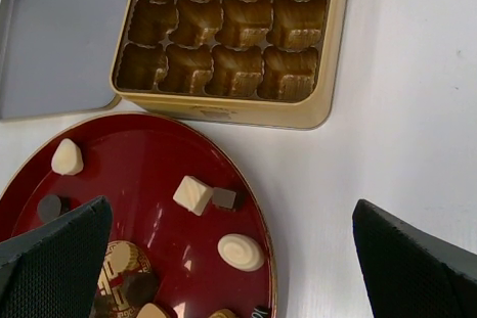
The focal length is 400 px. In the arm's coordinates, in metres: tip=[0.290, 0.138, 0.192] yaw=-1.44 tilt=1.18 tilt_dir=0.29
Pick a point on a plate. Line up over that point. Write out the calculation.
Plate: at (139, 154)
Where the gripper would land: (315, 244)
Error right in the picture ≈ -0.159 m
Error up in the picture ≈ 0.085 m
Picture right, in the arm's axes = (cos(yaw), sin(yaw)) = (cos(-1.44), sin(-1.44)) = (0.130, -0.991)
Picture up, in the arm's axes = (-sin(yaw), cos(yaw)) = (0.991, 0.130)
Move = error right · picture right + error up · picture up = -0.159 · (0.130, -0.991) + 0.085 · (0.991, 0.130) = (0.064, 0.169) m
Target = tip + move = (0.290, 0.138) + (0.064, 0.169) = (0.354, 0.307) m
Length of the move = √(0.064² + 0.169²) = 0.181 m
Lined up before moving (within 0.02 m)? 0.181 ≥ 0.02, so no
